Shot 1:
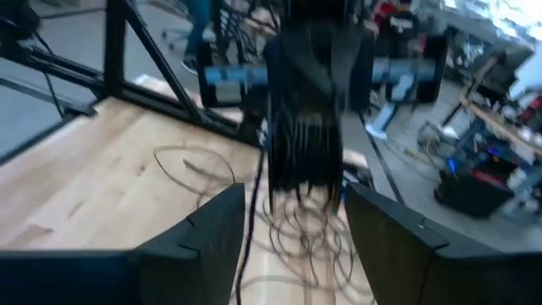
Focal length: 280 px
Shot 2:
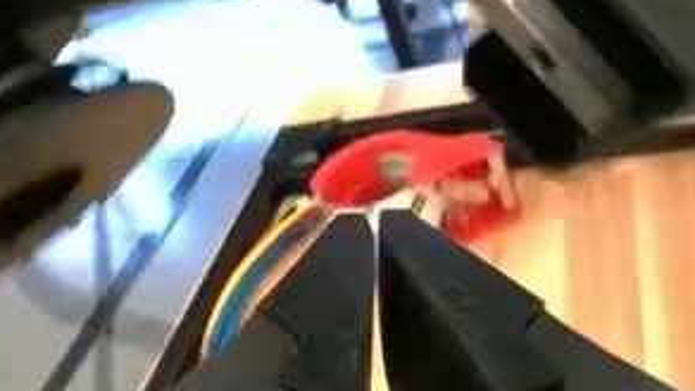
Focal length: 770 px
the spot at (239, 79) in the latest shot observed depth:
3037 mm
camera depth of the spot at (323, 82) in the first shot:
152 mm
